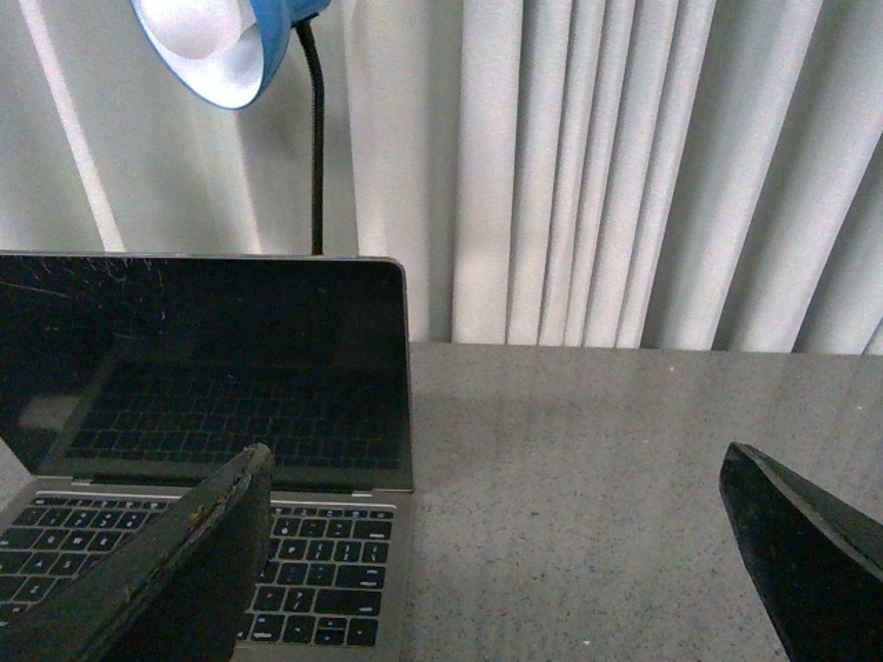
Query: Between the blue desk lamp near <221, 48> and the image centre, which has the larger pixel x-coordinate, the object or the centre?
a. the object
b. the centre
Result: b.
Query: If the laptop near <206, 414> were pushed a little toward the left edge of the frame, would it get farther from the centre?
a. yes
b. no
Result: a.
